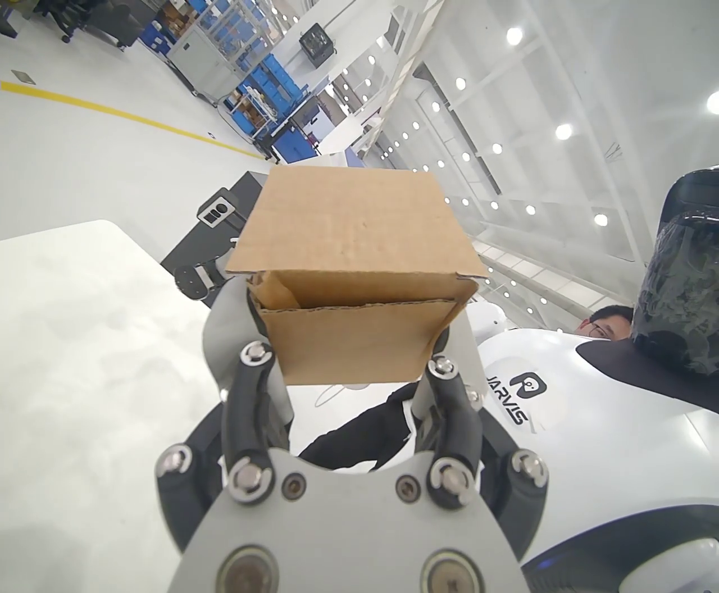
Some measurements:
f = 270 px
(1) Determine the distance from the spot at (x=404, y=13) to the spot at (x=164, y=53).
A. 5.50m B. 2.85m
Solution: A.
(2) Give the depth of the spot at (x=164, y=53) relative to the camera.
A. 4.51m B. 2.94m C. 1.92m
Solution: A.
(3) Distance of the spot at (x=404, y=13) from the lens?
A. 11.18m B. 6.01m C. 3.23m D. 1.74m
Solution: B.
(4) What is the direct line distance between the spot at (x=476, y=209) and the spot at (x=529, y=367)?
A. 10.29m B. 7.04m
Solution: A.
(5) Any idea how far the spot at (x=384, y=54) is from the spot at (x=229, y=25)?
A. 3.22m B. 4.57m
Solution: B.
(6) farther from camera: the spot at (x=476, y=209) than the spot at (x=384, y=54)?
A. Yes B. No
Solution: A.
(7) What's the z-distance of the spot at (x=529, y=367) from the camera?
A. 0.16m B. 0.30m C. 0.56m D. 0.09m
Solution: B.
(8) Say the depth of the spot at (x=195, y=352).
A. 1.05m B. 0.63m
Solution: B.
